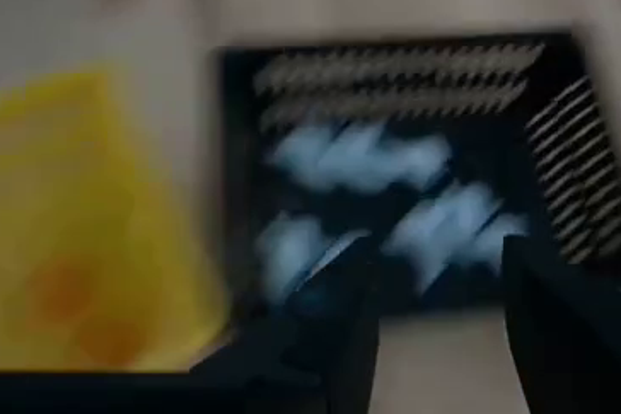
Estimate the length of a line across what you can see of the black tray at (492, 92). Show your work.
Actual size: about 14.9 cm
Edge pixels: (226, 184), (618, 165)
Size in the image = sqrt((618 - 226)^2 + (184 - 165)^2) = 392 px
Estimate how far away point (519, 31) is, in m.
0.23
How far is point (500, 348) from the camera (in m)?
0.23
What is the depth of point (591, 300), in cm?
7.6
